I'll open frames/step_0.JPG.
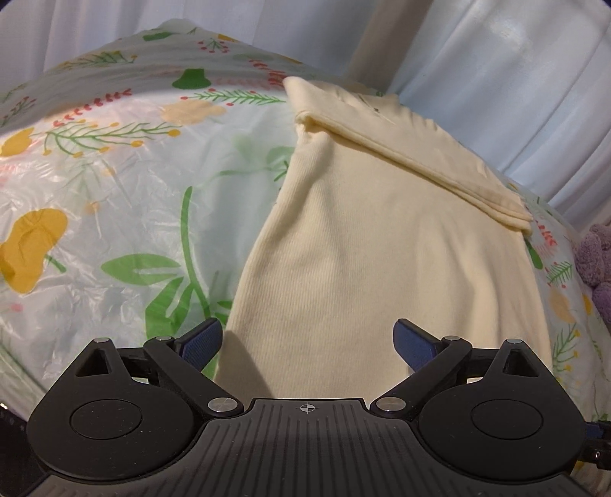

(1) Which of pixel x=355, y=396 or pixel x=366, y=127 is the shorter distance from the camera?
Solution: pixel x=355, y=396
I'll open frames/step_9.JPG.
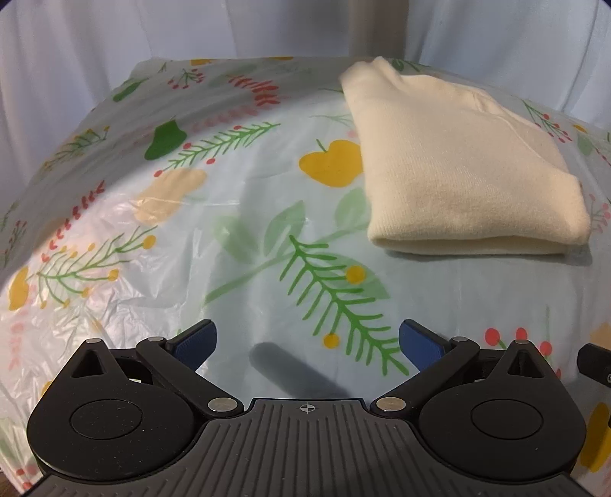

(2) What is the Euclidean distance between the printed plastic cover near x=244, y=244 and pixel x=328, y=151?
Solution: 12.4 cm
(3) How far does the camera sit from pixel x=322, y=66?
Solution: 36.0 cm
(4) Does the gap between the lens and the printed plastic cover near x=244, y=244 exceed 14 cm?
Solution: yes
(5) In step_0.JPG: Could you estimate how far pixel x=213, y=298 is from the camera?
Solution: 16.9 cm
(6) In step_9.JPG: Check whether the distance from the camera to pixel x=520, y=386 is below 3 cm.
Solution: no
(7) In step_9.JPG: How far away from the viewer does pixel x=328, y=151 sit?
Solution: 25.9 cm
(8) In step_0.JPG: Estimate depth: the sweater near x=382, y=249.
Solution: 23.9 cm
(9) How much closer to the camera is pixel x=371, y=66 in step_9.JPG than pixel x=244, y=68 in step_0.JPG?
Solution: 10.6 cm
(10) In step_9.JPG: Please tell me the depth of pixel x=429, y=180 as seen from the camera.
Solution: 16.8 cm
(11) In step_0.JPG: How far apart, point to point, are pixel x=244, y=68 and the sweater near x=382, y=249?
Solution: 39.3 cm
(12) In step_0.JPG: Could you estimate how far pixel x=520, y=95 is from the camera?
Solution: 42.8 cm
